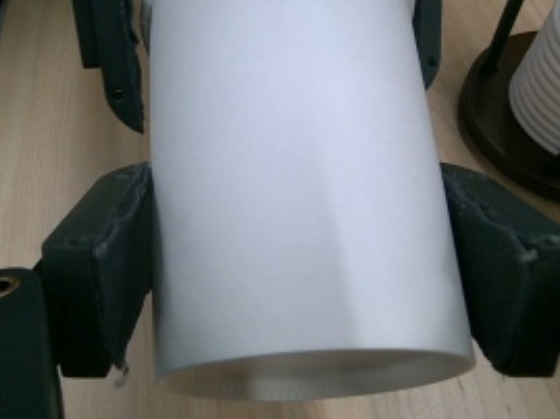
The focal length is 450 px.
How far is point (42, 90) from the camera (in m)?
0.268
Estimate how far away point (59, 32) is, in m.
0.296
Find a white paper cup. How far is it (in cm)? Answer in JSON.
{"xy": [311, 307], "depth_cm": 6.5}
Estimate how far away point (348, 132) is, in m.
0.074
